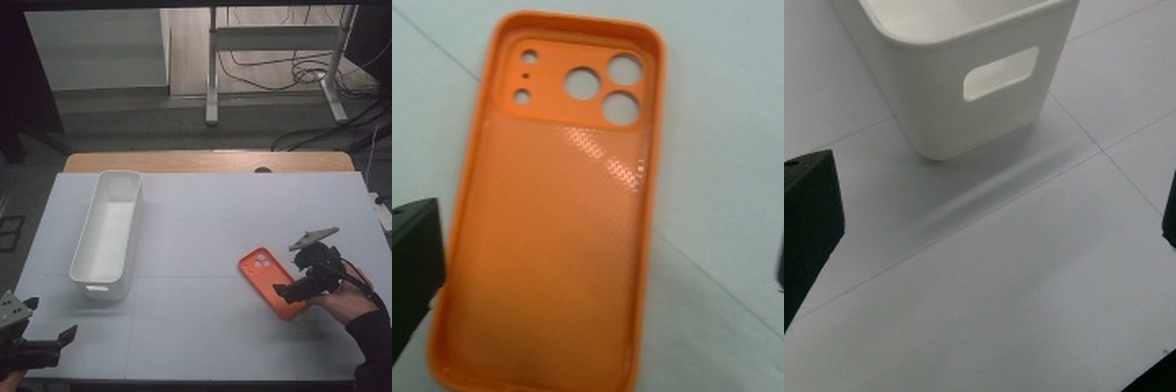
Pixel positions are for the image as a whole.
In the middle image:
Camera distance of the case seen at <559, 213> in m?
about 0.147 m
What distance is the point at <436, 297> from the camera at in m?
about 0.134 m
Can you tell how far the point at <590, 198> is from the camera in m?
about 0.149 m
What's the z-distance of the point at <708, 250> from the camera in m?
about 0.146 m
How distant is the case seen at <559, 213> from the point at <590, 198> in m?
about 0.014 m
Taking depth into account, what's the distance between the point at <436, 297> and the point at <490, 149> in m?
about 0.064 m
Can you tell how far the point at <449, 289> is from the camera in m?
about 0.138 m
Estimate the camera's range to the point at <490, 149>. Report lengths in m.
about 0.151 m
